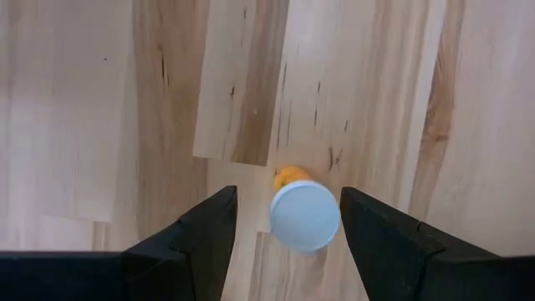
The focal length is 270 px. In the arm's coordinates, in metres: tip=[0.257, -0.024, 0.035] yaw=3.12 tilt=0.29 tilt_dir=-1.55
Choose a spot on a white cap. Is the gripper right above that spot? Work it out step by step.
White cap: pixel (305, 209)
Going straight down, the gripper lands at: (294, 200)
Error right in the image ~ 0.004 m
Error up in the image ~ -0.001 m
Image right, in the arm's axes = (cos(yaw), sin(yaw)) = (cos(3.12), sin(3.12)) = (-1.000, 0.022)
Image up, in the arm's axes = (-sin(yaw), cos(yaw)) = (-0.022, -1.000)
Move = error right * image right + error up * image up = 0.004 * (-1.000, 0.022) + (-0.001) * (-0.022, -1.000) = (-0.004, 0.001) m
New position = tip + move = (0.257, -0.024) + (-0.004, 0.001) = (0.253, -0.023) m
Distance to move = sqrt((-0.004)**2 + 0.001**2) = 0.004 m
Lined up (within 0.02 m)? 0.004 < 0.02, so yes
